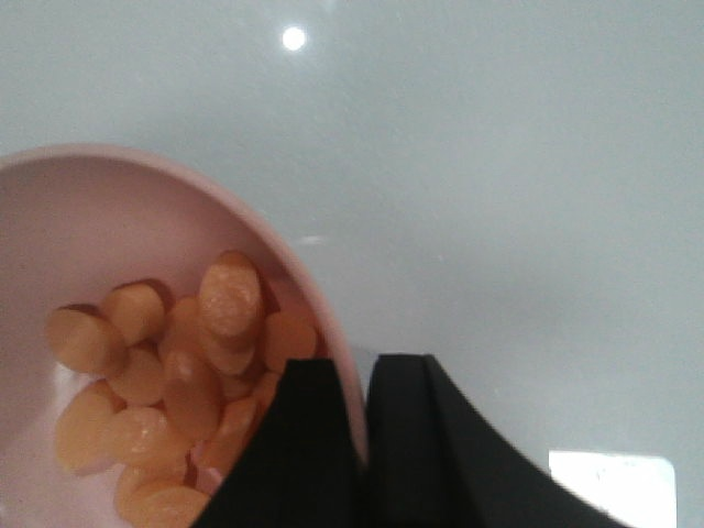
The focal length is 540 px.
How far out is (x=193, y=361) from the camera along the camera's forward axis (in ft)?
0.52

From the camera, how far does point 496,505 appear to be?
0.07m

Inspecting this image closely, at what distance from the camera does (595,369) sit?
18.8 cm

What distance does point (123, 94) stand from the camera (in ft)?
0.78

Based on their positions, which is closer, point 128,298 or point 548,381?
point 128,298

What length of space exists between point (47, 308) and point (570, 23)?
0.20 m

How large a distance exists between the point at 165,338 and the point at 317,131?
0.331 feet

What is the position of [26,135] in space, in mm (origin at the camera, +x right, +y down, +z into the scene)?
(-146, -52, 248)

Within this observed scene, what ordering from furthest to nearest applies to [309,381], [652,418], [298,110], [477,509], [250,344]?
[298,110]
[652,418]
[250,344]
[309,381]
[477,509]

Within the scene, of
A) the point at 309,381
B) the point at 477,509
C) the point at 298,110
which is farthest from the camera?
the point at 298,110

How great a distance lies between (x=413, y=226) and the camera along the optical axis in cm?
20.6

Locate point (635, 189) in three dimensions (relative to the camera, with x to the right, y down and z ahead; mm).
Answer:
(99, -21, 189)

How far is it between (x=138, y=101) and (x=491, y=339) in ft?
0.58

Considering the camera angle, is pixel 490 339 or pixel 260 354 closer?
pixel 260 354

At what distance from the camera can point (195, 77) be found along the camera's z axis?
0.754ft

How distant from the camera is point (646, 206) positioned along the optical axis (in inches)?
7.41

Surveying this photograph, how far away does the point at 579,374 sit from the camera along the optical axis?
0.19 metres

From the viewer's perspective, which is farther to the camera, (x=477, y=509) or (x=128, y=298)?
(x=128, y=298)

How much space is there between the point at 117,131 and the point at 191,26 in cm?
5.5

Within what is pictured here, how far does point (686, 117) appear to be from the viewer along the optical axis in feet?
0.61

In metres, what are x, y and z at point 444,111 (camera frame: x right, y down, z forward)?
(0.036, -0.053, 0.206)

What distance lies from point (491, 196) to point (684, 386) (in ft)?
0.29
